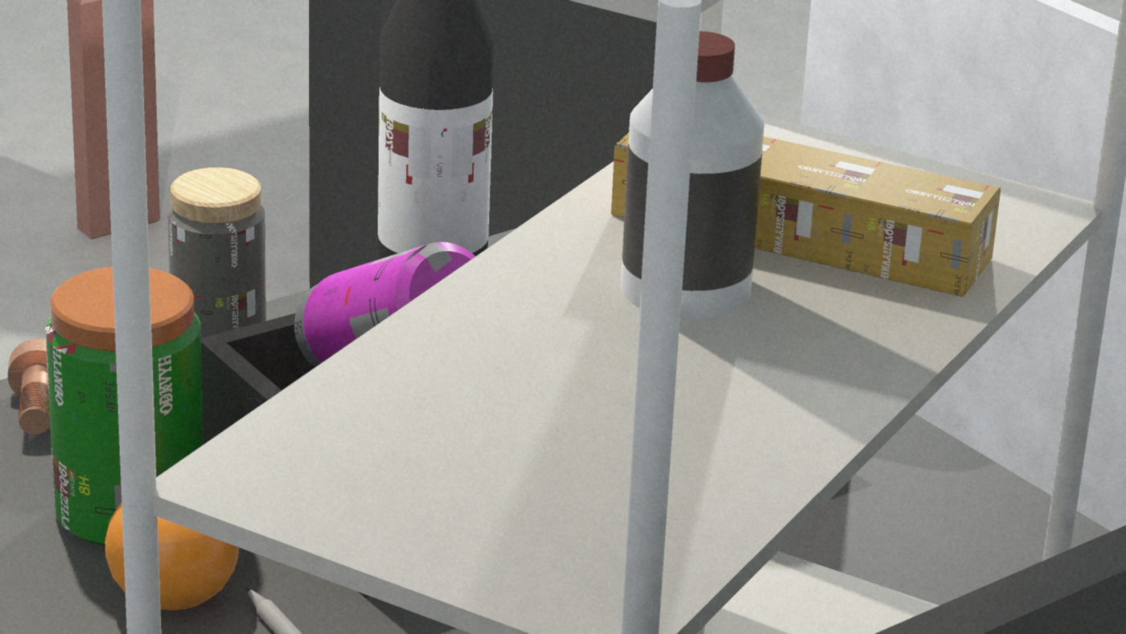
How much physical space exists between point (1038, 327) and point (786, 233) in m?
0.709

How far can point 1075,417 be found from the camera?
1.483 meters

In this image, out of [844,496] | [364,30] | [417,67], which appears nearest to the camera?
[844,496]

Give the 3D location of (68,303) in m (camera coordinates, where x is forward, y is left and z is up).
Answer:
(1.578, 0.281, 0.008)

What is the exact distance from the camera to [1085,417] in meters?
1.484

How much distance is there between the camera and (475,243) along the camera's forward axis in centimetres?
189.3

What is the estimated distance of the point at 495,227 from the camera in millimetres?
3462

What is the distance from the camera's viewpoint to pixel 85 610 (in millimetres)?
1565

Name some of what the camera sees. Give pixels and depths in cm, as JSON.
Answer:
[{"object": "bottle", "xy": [710, 190], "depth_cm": 127.1}, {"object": "box", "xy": [865, 216], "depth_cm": 133.7}]

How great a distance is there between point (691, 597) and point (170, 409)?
568 mm

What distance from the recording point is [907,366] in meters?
1.269

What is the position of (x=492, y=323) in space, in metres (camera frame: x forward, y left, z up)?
(1.291, 0.033, -0.003)

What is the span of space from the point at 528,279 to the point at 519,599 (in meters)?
0.276

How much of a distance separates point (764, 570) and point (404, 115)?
0.424m

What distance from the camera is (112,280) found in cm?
160.6

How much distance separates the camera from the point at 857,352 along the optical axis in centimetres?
127.9

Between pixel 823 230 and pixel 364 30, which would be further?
pixel 364 30

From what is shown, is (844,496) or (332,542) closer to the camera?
(332,542)
